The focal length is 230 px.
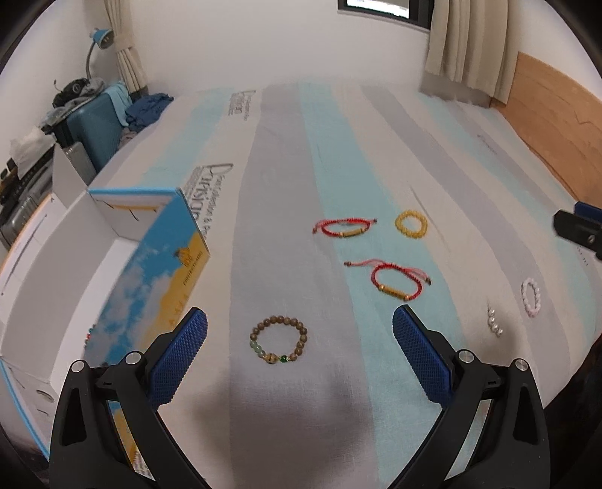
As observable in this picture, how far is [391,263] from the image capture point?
0.304m

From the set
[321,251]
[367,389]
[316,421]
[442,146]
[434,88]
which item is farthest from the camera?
[434,88]

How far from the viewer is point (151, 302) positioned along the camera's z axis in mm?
198

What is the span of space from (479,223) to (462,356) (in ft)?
1.439

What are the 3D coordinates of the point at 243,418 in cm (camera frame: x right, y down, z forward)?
(-5.7, 17.4, 18.4)

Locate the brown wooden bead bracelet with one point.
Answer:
[278,339]

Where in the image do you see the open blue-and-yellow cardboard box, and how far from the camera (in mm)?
(151, 278), 195 mm

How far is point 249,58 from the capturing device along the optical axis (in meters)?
0.785

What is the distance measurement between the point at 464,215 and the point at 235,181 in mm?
474

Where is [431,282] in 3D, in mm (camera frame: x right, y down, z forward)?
(186, 50, 285)

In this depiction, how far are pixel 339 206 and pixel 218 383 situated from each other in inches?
12.82

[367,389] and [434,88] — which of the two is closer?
[367,389]

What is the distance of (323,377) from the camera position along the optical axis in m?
0.217

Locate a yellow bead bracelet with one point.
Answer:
[411, 224]

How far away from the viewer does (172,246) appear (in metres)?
0.226

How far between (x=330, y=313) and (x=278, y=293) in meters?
0.068

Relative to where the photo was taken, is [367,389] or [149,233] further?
[367,389]

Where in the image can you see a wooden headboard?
(557, 124)

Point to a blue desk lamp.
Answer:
(100, 40)

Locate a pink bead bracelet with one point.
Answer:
(531,296)

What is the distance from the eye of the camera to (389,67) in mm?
840

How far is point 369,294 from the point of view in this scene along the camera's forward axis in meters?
0.279

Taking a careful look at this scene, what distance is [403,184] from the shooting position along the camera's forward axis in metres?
0.444
